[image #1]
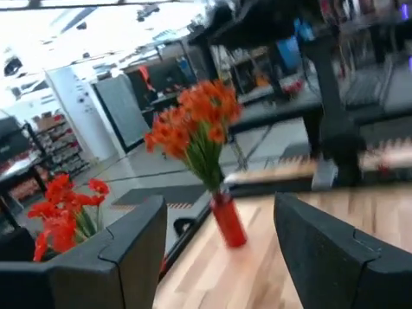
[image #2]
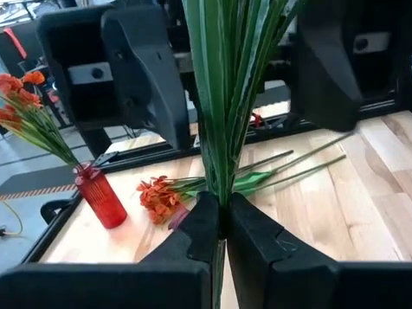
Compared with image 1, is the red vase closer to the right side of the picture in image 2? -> no
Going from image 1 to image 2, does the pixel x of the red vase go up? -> no
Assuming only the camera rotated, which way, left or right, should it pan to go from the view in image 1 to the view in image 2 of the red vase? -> right
